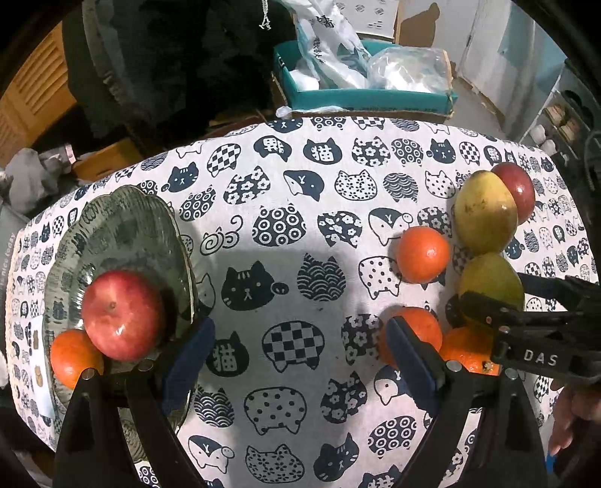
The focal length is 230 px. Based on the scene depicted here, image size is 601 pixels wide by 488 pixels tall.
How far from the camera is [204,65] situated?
339 mm

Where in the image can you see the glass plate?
(124, 229)

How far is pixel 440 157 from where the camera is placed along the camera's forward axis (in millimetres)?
218

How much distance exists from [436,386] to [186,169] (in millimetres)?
265

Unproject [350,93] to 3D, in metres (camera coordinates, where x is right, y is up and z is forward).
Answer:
(0.083, 0.257, 0.298)

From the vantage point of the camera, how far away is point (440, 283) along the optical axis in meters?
0.177

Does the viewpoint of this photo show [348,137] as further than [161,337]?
Yes

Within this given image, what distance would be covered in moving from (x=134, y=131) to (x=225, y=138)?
0.552 metres

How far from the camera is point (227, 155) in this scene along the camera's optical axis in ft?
0.666

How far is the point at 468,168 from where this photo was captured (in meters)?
0.217

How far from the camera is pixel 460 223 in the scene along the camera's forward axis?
17.8cm

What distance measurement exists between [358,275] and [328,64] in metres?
0.393

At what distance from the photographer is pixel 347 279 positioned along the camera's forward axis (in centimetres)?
16.8

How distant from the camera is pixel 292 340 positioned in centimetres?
14.4

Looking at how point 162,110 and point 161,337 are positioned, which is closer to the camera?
point 161,337

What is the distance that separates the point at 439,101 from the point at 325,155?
13.27 inches

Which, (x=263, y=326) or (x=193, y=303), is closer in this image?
(x=193, y=303)

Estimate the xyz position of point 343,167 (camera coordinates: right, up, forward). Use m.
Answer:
(0.043, 0.083, 0.210)
